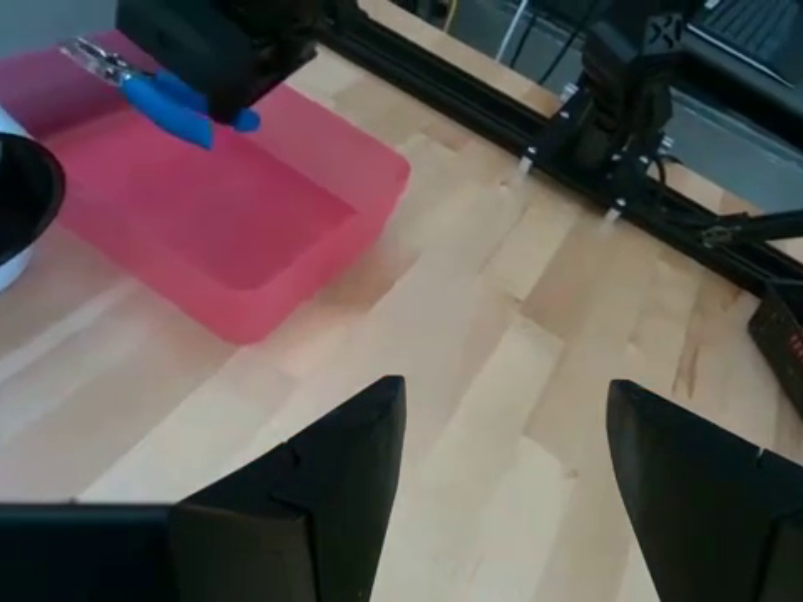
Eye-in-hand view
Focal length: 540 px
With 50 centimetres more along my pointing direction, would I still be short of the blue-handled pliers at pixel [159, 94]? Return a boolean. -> False
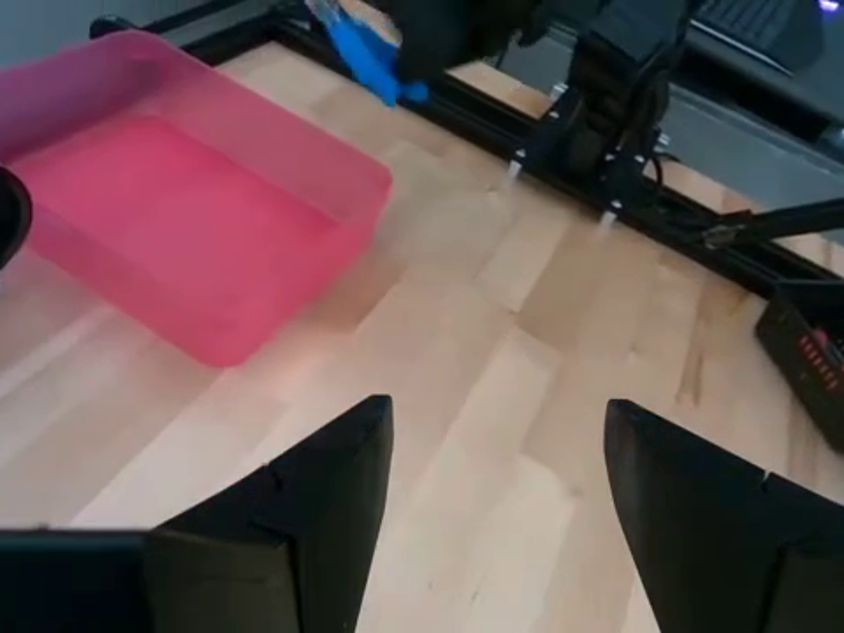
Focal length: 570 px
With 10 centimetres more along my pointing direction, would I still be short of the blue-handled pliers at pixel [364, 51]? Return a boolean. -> True
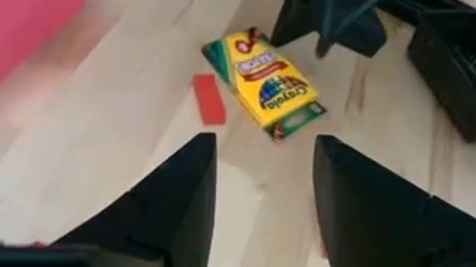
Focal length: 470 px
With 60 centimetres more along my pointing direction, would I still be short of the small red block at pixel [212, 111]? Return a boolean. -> False
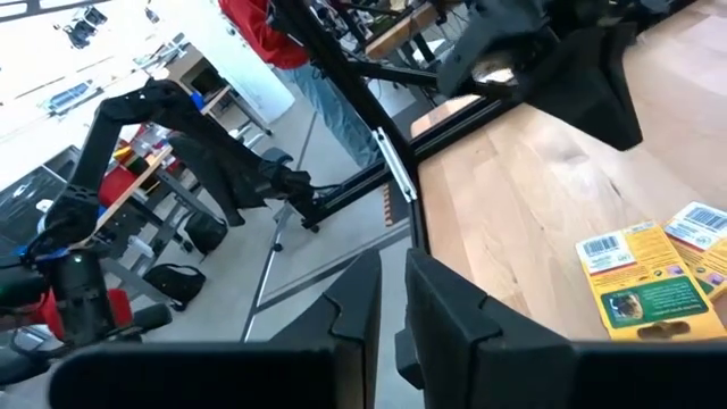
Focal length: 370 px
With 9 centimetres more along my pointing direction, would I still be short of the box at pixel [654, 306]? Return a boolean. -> True
